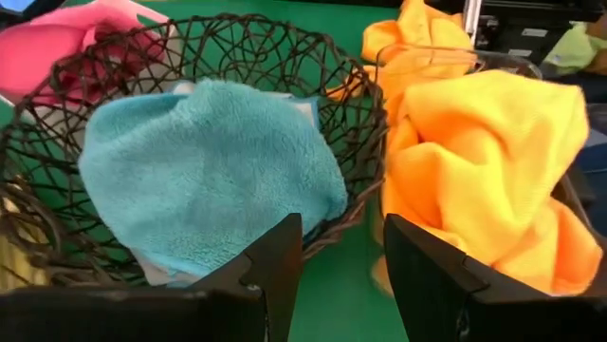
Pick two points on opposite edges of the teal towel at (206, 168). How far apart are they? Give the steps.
Physical size: about 15.6 cm
Edge pixels: (98, 213), (310, 125)
Size in pixels = sqrt((310 - 98)^2 + (213 - 125)^2) = 230 px
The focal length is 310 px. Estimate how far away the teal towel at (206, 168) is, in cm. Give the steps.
Depth = focal length * physical size / size in pixels = 310 * 15.6 / 230 = 21.0 cm
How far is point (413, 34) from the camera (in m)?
0.465
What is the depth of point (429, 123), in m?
0.262
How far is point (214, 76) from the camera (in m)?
0.391
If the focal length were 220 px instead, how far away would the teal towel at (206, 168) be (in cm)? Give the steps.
Depth = focal length * physical size / size in pixels = 220 * 15.6 / 230 = 14.9 cm
